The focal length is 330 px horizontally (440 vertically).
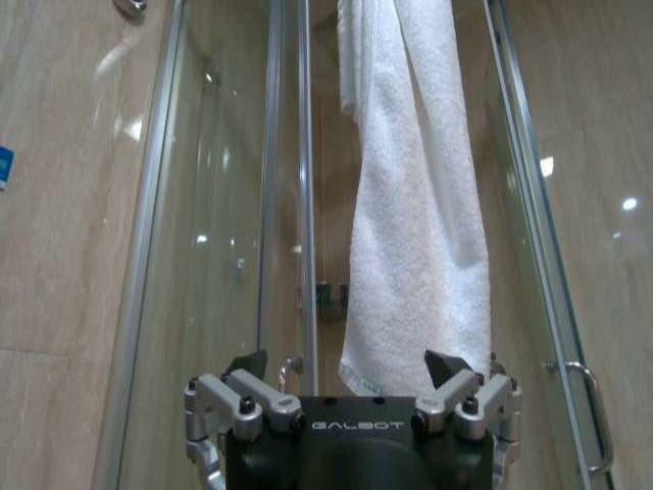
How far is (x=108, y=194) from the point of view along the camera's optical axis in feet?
2.483

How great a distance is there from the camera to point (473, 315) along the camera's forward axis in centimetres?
42.0

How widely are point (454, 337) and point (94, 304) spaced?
0.709m

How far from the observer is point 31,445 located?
0.577 meters

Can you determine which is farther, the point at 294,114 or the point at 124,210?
the point at 124,210

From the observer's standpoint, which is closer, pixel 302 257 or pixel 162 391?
pixel 302 257

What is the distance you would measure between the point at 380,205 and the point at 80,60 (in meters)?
0.752

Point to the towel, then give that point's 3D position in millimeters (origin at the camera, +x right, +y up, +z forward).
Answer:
[347,363], at (22, -106, 421)

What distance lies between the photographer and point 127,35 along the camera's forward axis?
855 mm

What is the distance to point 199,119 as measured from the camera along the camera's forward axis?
3.139 feet

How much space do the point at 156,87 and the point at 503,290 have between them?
1.156 m

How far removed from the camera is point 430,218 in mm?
460

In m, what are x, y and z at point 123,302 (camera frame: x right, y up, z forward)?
(-0.457, -0.085, 0.736)

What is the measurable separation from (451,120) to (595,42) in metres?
1.070

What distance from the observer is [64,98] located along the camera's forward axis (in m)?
0.709

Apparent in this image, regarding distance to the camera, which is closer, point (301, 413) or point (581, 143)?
point (301, 413)

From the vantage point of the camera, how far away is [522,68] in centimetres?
124.7

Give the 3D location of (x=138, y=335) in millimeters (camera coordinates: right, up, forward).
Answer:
(-416, -136, 719)
